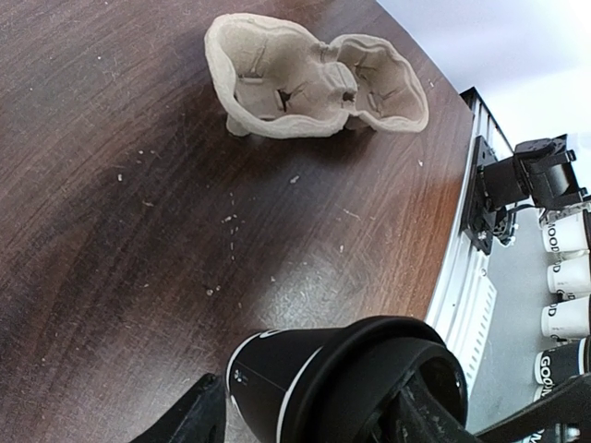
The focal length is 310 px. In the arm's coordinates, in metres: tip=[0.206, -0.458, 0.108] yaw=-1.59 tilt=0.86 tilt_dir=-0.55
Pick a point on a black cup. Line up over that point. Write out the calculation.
Black cup: pixel (308, 385)
Spot straight below the gripper: (307, 391)
Error right in the picture ≈ -0.006 m
Error up in the picture ≈ 0.005 m
Picture right, in the arm's axes = (cos(yaw), sin(yaw)) = (cos(-1.59), sin(-1.59)) = (-0.019, -1.000)
Picture up, in the arm's axes = (-sin(yaw), cos(yaw)) = (1.000, -0.019)
Move = error right × picture right + error up × picture up = -0.006 × (-0.019, -1.000) + 0.005 × (1.000, -0.019) = (0.005, 0.006) m
New position = tip + move = (0.206, -0.458) + (0.005, 0.006) = (0.211, -0.452) m
Length of the move = √(0.005² + 0.006²) = 0.008 m
Lined up before the move (within 0.02 m)? 0.008 < 0.02, so yes
